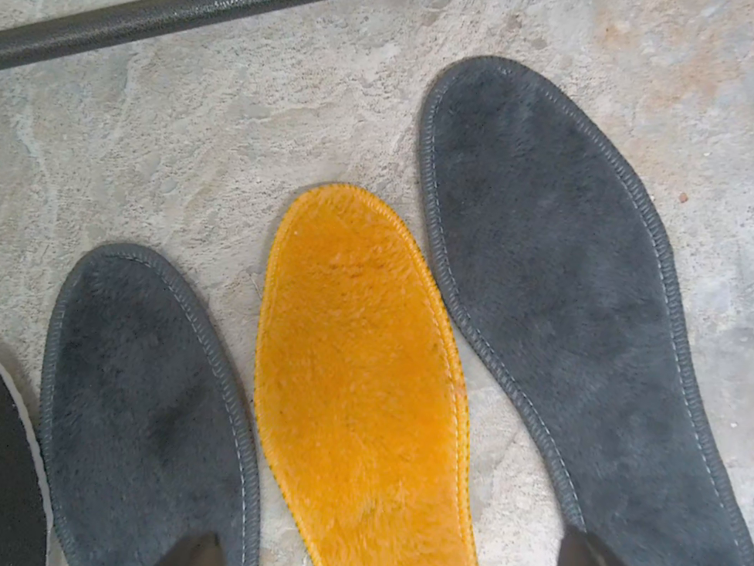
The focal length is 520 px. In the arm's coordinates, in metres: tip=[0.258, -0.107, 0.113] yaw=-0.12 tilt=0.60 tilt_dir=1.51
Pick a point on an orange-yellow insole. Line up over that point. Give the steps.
Orange-yellow insole: pixel (359, 381)
Spot straight below the gripper: (403, 436)
Gap right in the image ≈ -0.017 m
Gap up in the image ≈ 0.019 m
Image right, in the arm's axes = (cos(yaw), sin(yaw)) = (cos(-0.12), sin(-0.12)) = (0.993, -0.120)
Image up, in the arm's axes = (-sin(yaw), cos(yaw)) = (0.120, 0.993)
Move = gap right × image right + gap up × image up = -0.017 × (0.993, -0.120) + 0.019 × (0.120, 0.993) = (-0.015, 0.021) m
Target = tip + move = (0.258, -0.107) + (-0.015, 0.021) = (0.243, -0.086) m
Distance to move = √((-0.015)² + 0.021²) = 0.026 m
Already lined up (within 0.02 m)? 0.026 ≥ 0.02, so no
